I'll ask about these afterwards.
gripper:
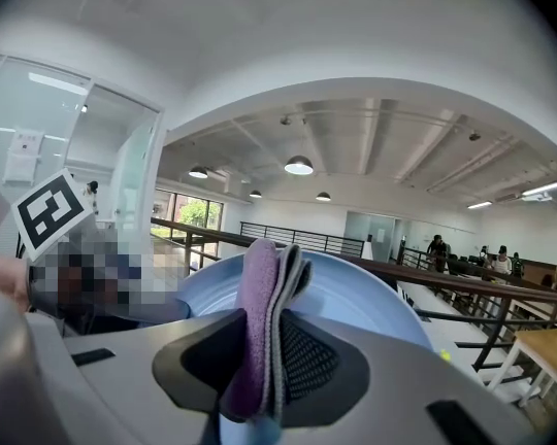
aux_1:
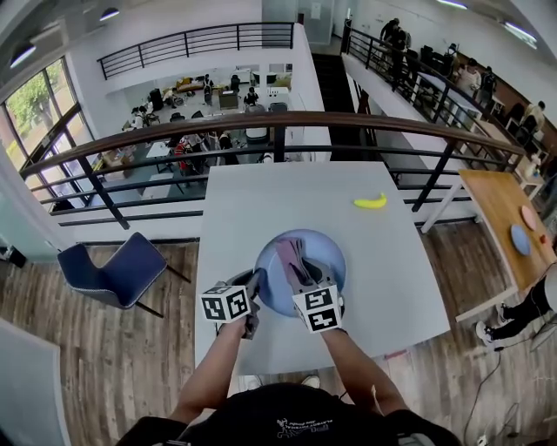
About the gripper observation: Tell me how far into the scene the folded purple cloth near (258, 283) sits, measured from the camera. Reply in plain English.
I'd say 0.10 meters.
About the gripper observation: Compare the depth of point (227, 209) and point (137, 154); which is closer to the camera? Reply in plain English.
Point (137, 154), I think.
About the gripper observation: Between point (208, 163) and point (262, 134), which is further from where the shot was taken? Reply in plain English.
Point (208, 163) lies farther out.
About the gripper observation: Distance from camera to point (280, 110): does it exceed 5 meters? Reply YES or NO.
NO.
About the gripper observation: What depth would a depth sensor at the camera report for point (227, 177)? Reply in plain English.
I'd estimate 4.99 meters.
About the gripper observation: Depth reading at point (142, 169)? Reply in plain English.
Roughly 1.45 meters from the viewpoint.
